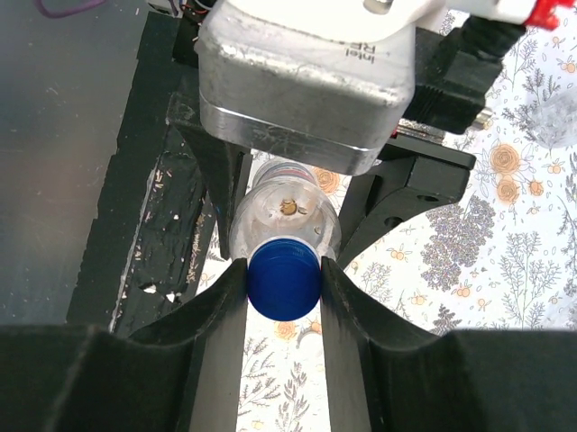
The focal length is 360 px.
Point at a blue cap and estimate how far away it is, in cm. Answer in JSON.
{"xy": [283, 290], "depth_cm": 13.7}
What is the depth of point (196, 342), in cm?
6.5
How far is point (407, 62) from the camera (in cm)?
6.6
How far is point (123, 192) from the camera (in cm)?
42.9
